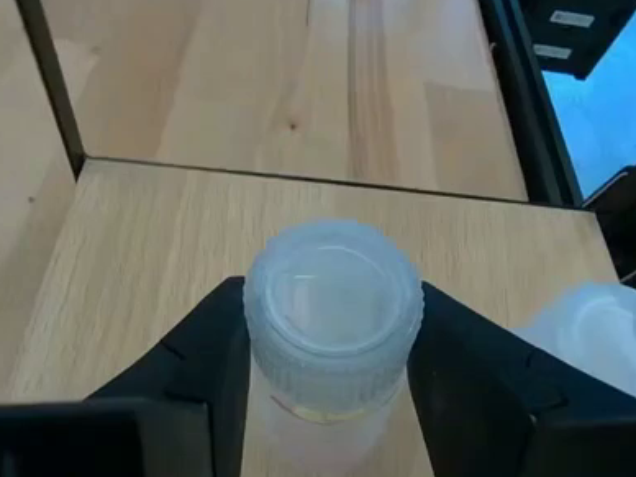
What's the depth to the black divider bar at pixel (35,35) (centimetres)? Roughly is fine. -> 14 centimetres.
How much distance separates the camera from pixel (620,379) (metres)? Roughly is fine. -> 0.11 metres.
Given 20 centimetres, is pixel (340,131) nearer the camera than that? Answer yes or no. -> No.
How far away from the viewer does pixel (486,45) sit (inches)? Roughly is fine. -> 14 inches.
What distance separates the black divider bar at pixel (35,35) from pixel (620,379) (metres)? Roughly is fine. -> 0.16 metres.
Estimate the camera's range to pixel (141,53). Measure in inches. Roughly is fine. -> 12 inches.
